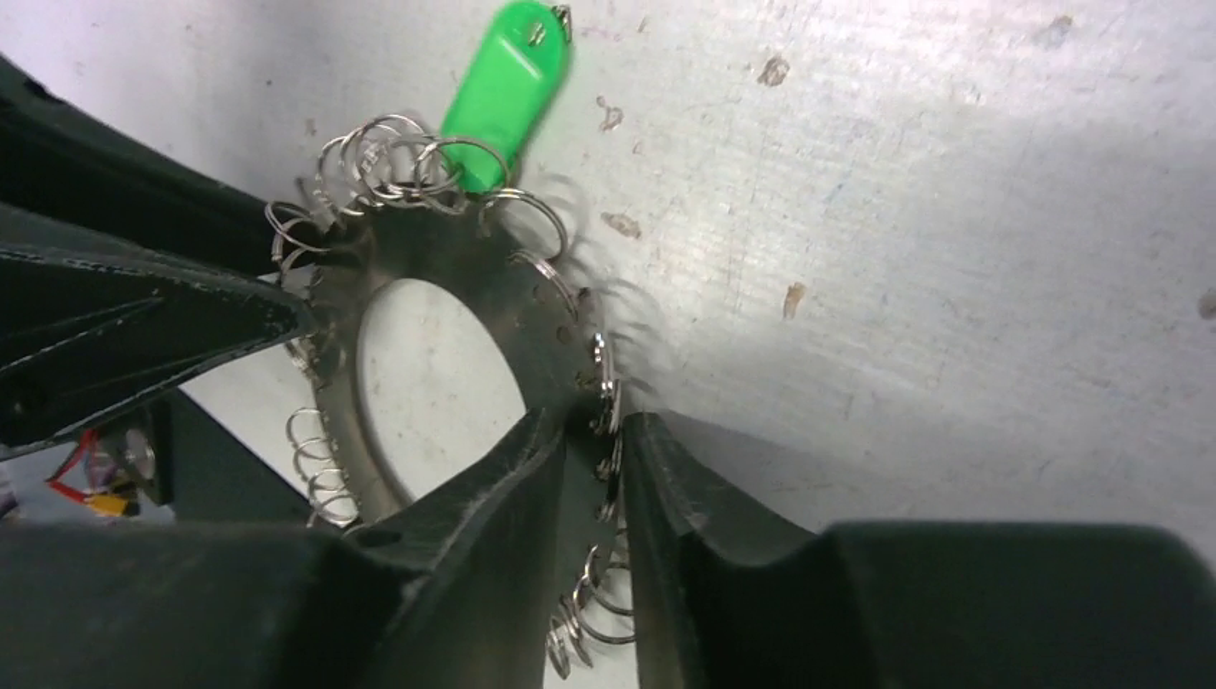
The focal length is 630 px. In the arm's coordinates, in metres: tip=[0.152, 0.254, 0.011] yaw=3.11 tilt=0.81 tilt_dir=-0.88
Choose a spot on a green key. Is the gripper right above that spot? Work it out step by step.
Green key: pixel (516, 71)
Where the gripper would land: (600, 414)
Offset right in the image ≈ -0.024 m
Offset up in the image ≈ 0.079 m
Image right, in the arm's axes = (cos(yaw), sin(yaw)) = (cos(3.11), sin(3.11)) = (-1.000, 0.032)
Image up, in the arm's axes = (-sin(yaw), cos(yaw)) = (-0.032, -1.000)
Move = offset right · image right + offset up · image up = -0.024 · (-1.000, 0.032) + 0.079 · (-0.032, -1.000) = (0.021, -0.080) m
New position = tip + move = (0.152, 0.254) + (0.021, -0.080) = (0.173, 0.174) m
Length of the move = √(0.021² + (-0.080)²) = 0.083 m
Lined up (within 0.02 m)? 0.083 ≥ 0.02, so no
